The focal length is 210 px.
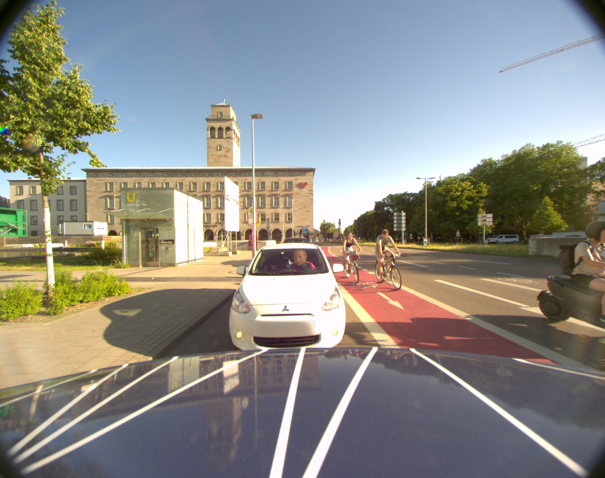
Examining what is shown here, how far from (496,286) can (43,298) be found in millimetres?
12171

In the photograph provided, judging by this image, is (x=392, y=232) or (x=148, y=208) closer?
(x=148, y=208)

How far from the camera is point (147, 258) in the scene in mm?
11919

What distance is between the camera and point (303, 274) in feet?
14.8

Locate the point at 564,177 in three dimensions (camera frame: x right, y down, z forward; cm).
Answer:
(6470, -1588, 5266)

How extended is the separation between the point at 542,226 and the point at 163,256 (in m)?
42.0

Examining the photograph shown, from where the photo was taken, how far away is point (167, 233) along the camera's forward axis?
11296 mm

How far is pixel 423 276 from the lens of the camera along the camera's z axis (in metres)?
8.65

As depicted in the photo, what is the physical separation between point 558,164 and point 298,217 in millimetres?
64818

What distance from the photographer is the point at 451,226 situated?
50554 millimetres

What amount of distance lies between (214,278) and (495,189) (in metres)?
75.0

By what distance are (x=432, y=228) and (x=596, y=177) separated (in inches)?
1382

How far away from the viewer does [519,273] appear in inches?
343

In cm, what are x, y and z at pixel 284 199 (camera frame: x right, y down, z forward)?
(-495, -1103, 5593)

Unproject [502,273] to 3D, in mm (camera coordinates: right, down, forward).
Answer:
(8196, 1326, 8774)

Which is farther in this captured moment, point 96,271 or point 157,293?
point 96,271

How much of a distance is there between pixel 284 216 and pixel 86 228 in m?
41.9

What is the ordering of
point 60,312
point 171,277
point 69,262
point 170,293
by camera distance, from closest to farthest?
point 60,312
point 170,293
point 171,277
point 69,262

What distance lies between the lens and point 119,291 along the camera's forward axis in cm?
566

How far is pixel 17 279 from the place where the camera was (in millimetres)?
8316

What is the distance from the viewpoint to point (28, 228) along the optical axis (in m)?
58.2

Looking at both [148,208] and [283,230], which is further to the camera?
[283,230]

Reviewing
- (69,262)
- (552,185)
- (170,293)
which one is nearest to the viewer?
(170,293)
